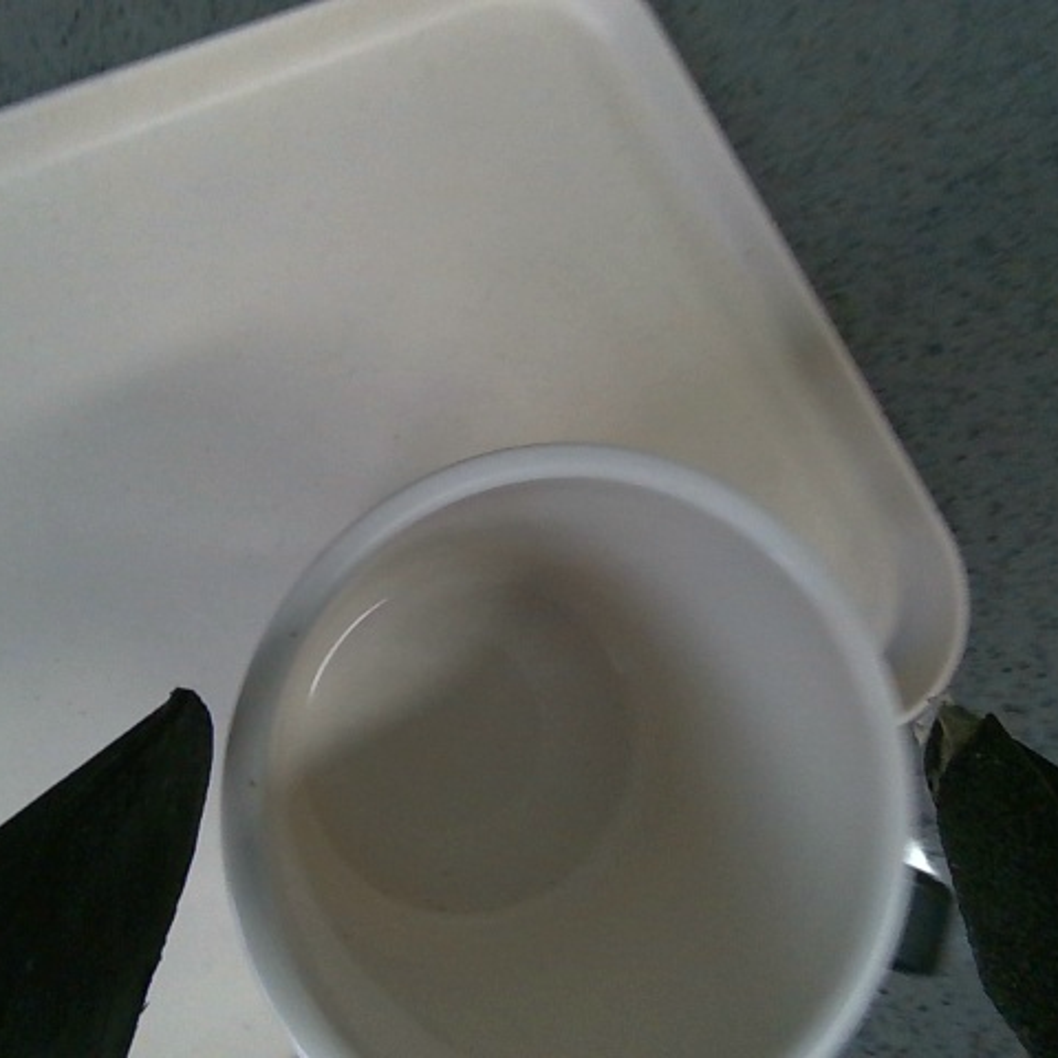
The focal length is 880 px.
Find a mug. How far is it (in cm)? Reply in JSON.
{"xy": [567, 776], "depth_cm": 19.2}
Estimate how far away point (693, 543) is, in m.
0.128
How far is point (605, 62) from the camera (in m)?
0.232
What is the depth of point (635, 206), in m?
0.227
